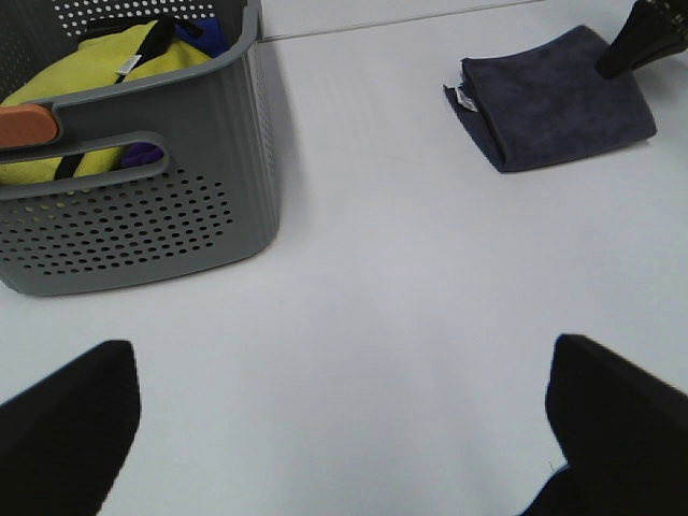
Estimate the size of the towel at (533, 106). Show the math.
True size ≈ 17.0 cm
Endpoints: (463, 126), (633, 78)
Apparent size = sqrt((633 - 463)^2 + (126 - 78)^2) = 177 px
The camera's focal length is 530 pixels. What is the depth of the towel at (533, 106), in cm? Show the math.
Distance from the camera = focal length * true size / apparent size = 530 * 17.0 / 177 = 50.9 cm
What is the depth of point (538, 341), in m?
0.384
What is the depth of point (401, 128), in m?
0.541
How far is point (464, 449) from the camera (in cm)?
33.8
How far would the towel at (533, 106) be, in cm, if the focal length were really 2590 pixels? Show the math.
Distance from the camera = focal length * true size / apparent size = 2590 * 17.0 / 177 = 248.8 cm
